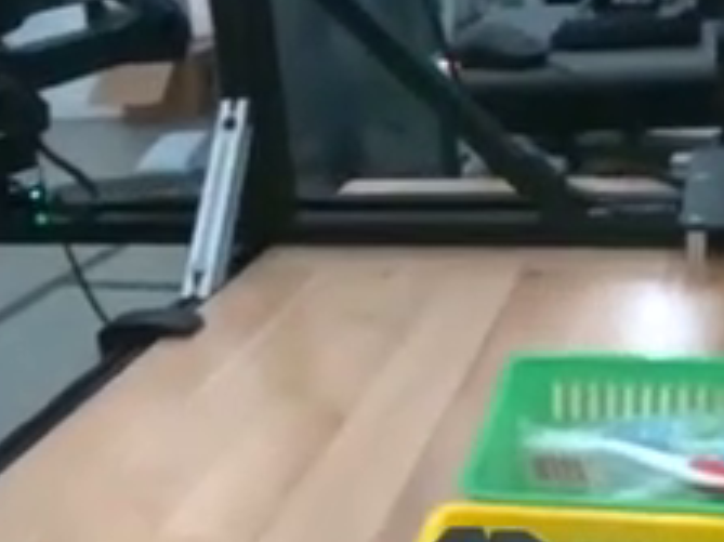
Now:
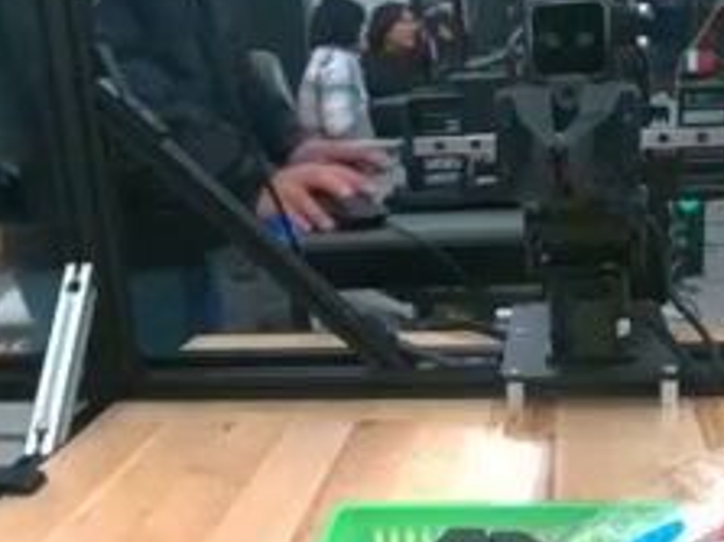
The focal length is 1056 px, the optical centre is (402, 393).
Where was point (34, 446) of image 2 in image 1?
[190, 289]
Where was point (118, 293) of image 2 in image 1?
[274, 131]
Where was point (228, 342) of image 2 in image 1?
[387, 186]
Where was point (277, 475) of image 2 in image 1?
[441, 324]
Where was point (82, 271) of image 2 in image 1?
[238, 106]
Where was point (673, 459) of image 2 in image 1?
out of view
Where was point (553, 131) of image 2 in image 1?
out of view
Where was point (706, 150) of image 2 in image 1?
out of view
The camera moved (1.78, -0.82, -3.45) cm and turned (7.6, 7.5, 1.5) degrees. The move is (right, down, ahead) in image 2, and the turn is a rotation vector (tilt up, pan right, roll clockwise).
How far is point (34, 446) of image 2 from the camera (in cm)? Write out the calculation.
In image 1: (190, 289)
Lens distortion: small
Corrected for the turn = (190, 289) rotated by (-7.6, -7.5, -1.5) degrees = (42, 436)
Disparity in y = 436 - 446 = -10 px
Pixels from centre = 436 - 393 = 43 px
Depth = (focal length * move down - pixels from centre * move ahead) / disparity = (1056 * (-0.82) - 43 * (-3.45)) / (-10) = (-865.92 - (-148.35)) / (-10) = -717.57 / (-10) = 71.8 cm
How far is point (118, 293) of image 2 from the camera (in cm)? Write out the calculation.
In image 1: (274, 131)
Lens distortion: small
Corrected for the turn = (274, 131) rotated by (-7.6, -7.5, -1.5) degrees = (130, 277)
Disparity in y = 277 - 293 = -16 px
Pixels from centre = 277 - 393 = -116 px
Depth = (focal length * move down - pixels from centre * move ahead) / disparity = (1056 * (-0.82) - (-116) * (-3.45)) / (-16) = (-865.92 - 400.2) / (-16) = -1266.12 / (-16) = 79.1 cm
